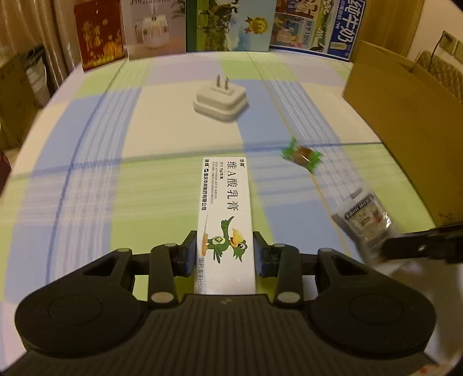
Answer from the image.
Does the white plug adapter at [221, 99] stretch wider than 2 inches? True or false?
true
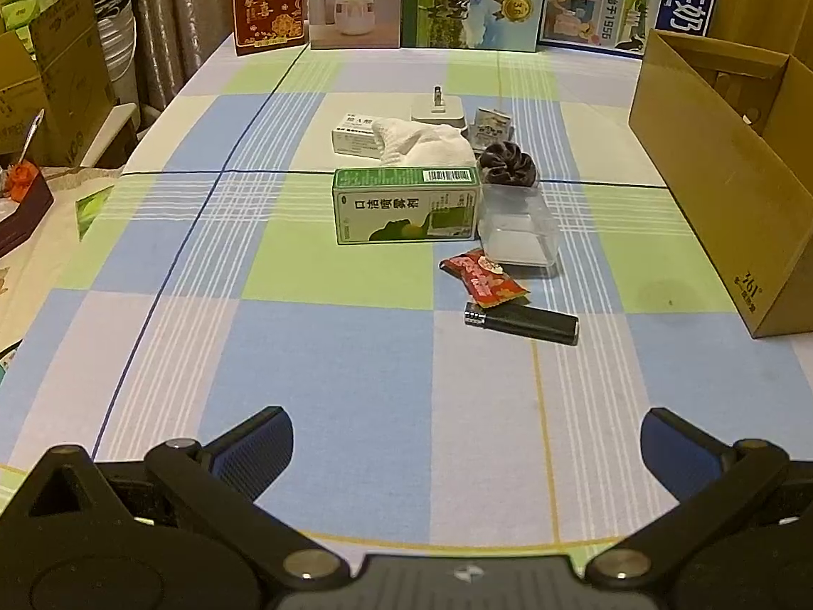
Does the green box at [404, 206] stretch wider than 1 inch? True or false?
true
